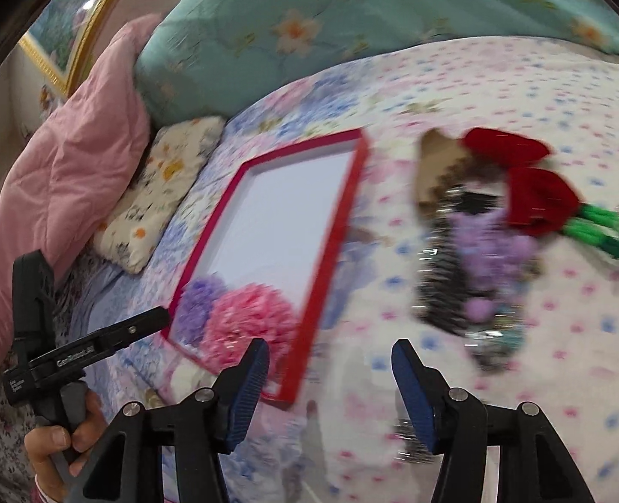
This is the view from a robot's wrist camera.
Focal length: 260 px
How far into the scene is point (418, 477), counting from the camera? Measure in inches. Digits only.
4.3

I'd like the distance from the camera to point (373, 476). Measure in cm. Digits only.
12.5

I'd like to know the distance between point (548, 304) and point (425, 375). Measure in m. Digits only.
0.119

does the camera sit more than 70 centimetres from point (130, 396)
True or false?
False.

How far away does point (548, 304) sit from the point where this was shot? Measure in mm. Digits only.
116

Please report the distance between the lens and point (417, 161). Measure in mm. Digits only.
210

